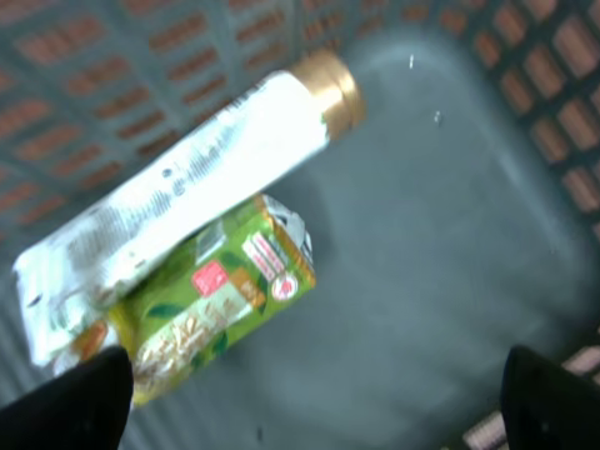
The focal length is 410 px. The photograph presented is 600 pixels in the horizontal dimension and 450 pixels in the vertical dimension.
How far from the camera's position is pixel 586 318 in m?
0.244

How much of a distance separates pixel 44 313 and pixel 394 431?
0.678 ft

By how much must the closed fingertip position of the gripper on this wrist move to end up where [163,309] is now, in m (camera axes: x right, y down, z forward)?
(-0.067, 0.007, 0.102)

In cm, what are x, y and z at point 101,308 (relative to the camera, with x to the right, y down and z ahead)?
(-9.9, 4.2, 20.5)

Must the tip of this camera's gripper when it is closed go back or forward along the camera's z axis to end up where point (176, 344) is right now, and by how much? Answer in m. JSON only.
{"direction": "forward", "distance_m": 0.099}

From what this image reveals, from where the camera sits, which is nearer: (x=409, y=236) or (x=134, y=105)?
(x=134, y=105)

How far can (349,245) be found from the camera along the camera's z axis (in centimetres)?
25.4

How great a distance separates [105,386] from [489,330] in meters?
0.233

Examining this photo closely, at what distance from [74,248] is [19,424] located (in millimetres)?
173

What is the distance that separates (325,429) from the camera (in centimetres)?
24.2

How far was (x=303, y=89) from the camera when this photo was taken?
22.1cm

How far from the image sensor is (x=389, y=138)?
0.264 metres

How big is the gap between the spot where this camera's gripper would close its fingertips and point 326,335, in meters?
0.157

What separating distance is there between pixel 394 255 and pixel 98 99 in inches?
7.14

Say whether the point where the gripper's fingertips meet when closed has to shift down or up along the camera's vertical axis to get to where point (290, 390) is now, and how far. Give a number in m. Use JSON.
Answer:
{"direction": "down", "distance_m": 0.065}

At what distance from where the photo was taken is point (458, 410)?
24.2cm

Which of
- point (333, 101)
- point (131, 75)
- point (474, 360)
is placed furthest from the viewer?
point (474, 360)

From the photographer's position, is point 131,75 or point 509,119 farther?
point 509,119

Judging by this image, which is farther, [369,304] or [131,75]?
[369,304]

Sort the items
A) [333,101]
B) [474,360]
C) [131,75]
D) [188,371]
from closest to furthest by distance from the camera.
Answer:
[131,75] < [188,371] < [333,101] < [474,360]

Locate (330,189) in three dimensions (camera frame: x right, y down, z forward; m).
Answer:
(0.020, -0.023, 0.258)

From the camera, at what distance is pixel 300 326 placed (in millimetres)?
247

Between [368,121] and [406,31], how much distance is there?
0.201 ft

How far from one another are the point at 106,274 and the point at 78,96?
8.7cm

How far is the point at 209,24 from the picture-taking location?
0.169m

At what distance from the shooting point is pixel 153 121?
20.8 cm

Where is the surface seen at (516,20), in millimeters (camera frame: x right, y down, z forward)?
(120, -113, 220)
